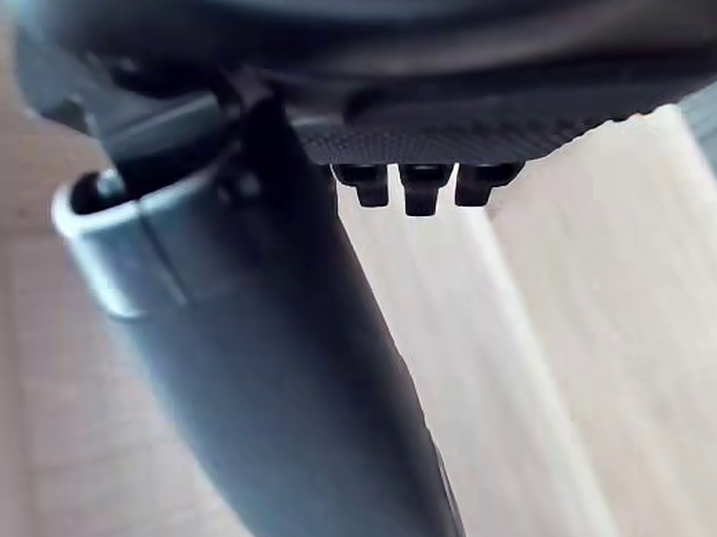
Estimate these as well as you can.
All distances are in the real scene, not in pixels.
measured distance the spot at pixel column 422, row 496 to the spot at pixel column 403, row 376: 2.0 cm
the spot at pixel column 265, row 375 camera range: 5.4 cm
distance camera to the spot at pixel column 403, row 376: 6.9 cm
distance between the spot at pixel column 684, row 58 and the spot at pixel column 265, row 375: 6.5 cm
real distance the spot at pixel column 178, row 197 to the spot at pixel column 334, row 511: 5.1 cm
